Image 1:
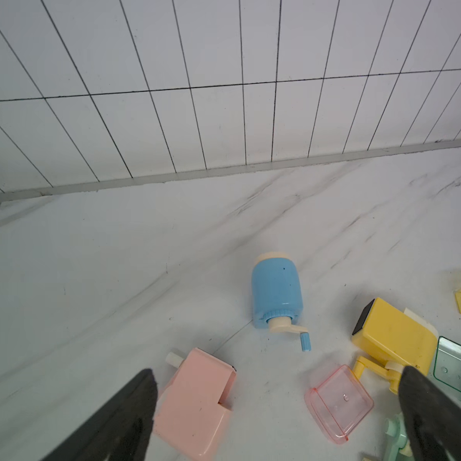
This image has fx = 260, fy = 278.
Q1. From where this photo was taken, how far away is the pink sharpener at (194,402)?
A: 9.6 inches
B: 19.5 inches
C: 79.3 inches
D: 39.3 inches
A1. A

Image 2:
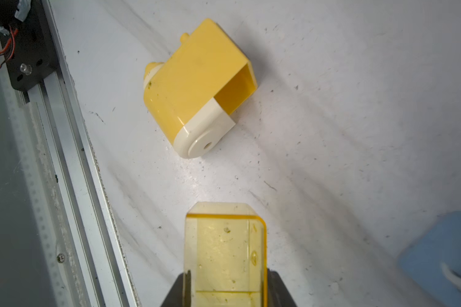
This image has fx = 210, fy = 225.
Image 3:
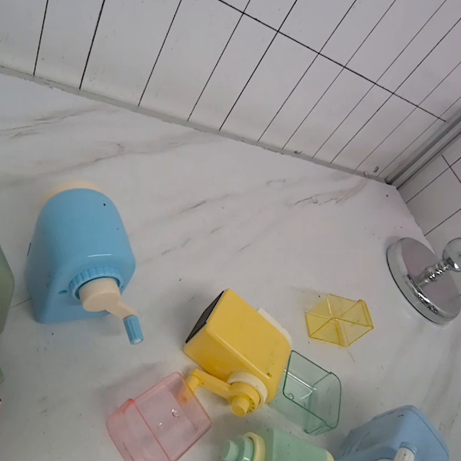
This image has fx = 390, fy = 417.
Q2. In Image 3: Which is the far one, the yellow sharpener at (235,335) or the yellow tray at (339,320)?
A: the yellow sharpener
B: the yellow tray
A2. B

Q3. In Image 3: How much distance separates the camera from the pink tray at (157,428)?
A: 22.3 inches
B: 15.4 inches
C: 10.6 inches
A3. C

